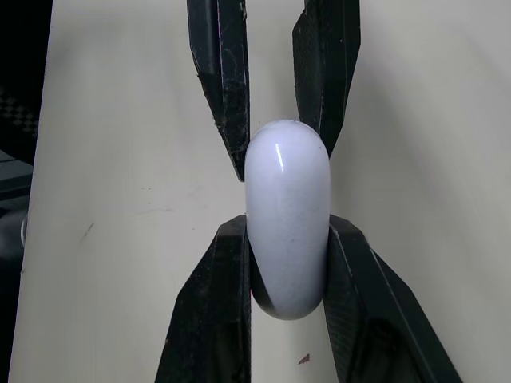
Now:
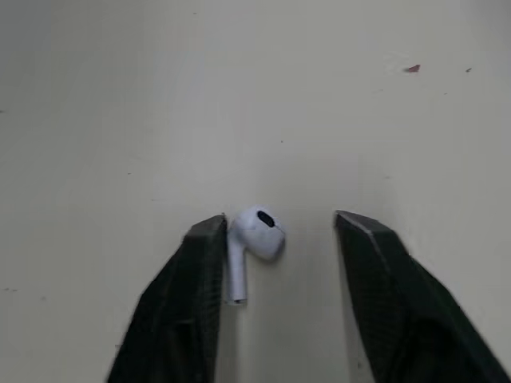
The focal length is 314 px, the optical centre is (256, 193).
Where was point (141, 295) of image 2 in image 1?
on the gripper
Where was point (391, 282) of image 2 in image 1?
on the gripper
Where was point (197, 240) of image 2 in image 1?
on the gripper
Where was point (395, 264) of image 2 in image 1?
on the gripper
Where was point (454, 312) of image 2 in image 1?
on the gripper
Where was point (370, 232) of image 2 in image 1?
on the gripper
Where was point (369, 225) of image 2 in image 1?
on the gripper
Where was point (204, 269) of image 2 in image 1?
on the gripper
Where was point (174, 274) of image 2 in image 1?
on the gripper
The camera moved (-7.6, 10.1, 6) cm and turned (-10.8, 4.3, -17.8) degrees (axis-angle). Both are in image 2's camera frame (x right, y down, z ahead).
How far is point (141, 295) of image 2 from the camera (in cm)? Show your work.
Match in image 1: it moves with the camera, so can't triangulate
Estimated depth ≈ 7.0 cm
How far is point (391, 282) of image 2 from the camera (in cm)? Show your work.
Match in image 1: it moves with the camera, so can't triangulate
Estimated depth ≈ 6.6 cm
